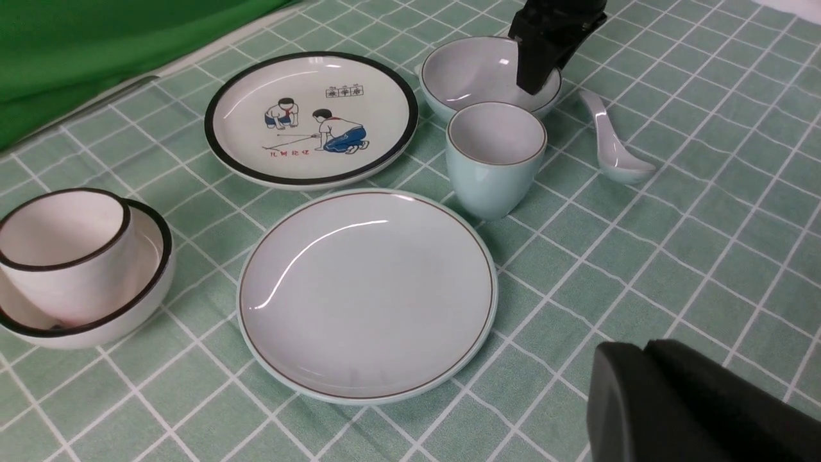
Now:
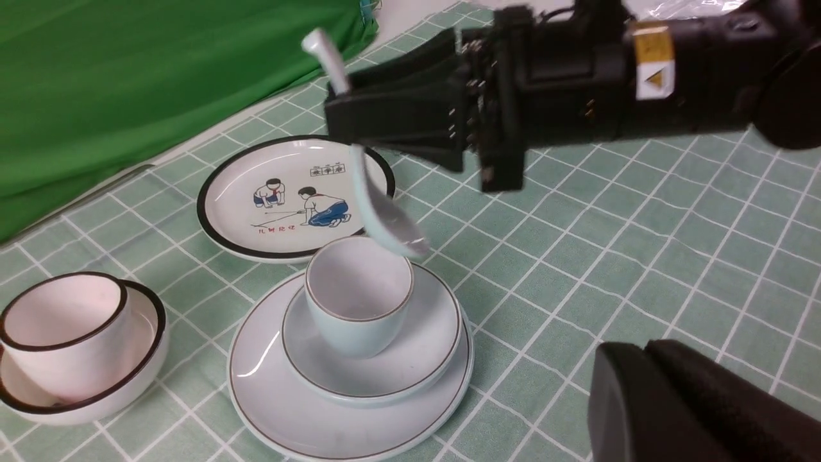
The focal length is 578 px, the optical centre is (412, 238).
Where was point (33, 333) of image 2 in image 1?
[29, 251]
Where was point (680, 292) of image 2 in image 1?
[718, 242]
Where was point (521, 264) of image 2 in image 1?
[549, 204]
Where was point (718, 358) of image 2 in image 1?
[755, 313]
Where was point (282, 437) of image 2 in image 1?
[294, 373]
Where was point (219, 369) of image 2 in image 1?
[227, 298]
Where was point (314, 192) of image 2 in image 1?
[330, 115]
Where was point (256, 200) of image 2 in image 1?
[268, 120]
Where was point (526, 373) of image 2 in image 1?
[551, 319]
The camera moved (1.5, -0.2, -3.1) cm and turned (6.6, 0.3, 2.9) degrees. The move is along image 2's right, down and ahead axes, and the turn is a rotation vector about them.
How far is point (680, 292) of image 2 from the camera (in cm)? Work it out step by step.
Match in image 1: (718, 242)
Lens distortion: small
Without the rotation = (718, 242) rotated by (-6.6, -0.3, -2.9) degrees = (717, 293)
Disparity in x = 717 - 680 = 37 px
Pixels from centre = 717 - 412 = 305 px
Depth = (focal length · move right - pixels from centre · move ahead) / disparity = (578 · 1.5 - 305 · (-3.1)) / 37 = (867 - (-945.5)) / 37 = 1812.5 / 37 = 49.0 cm
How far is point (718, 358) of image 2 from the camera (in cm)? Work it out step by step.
Match in image 1: (755, 313)
Lens distortion: small
Without the rotation = (755, 313) rotated by (-6.6, -0.3, -2.9) degrees = (763, 364)
Disparity in x = 763 - 718 = 45 px
Pixels from centre = 763 - 412 = 351 px
Depth = (focal length · move right - pixels from centre · move ahead) / disparity = (578 · 1.5 - 351 · (-3.1)) / 45 = (867 - (-1088.1)) / 45 = 1955.1 / 45 = 43.4 cm
